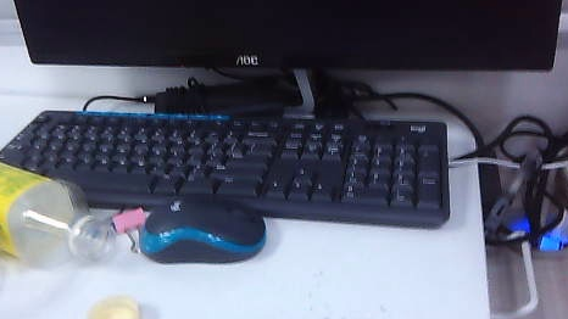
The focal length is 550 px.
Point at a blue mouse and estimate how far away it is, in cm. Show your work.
Location: (190, 230)
Opposite edges: (140, 230), (265, 230)
Apparent size = 265 − 140 = 125 px
Physical size ≈ 9.4 cm
Distance from the camera = focal length × physical size / apparent size = 550 × 9.4 / 125 = 41.4 cm
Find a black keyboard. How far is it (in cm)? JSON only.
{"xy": [361, 172], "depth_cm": 46.7}
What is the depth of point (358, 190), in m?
0.447
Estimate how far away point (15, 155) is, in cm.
56.4
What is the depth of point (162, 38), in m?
0.574
